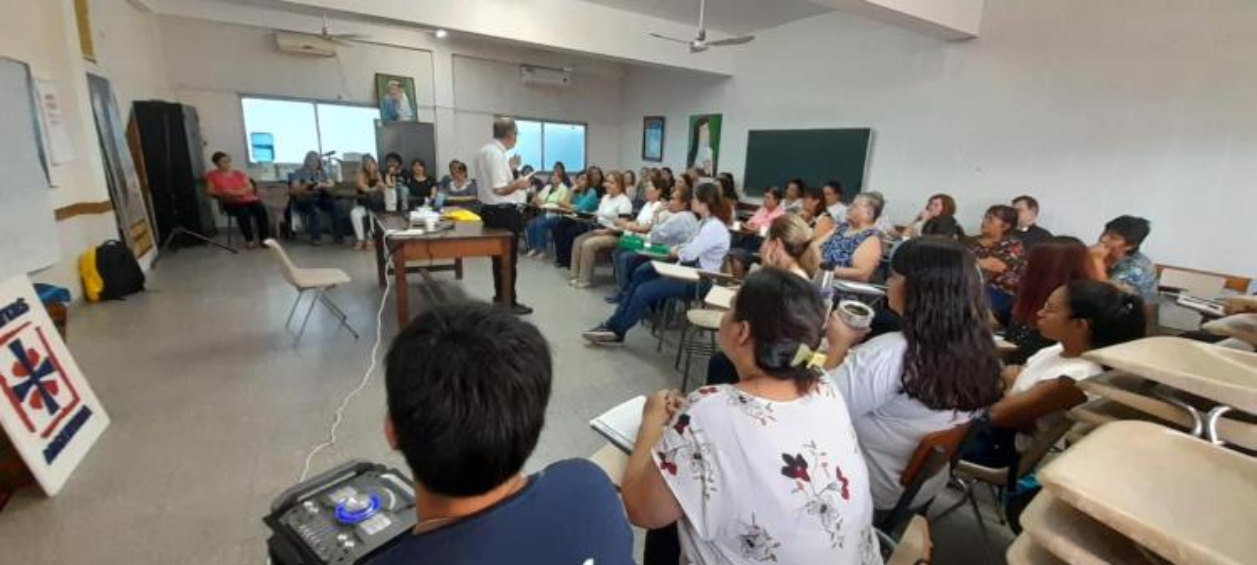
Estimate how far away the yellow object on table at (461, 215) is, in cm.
461.5
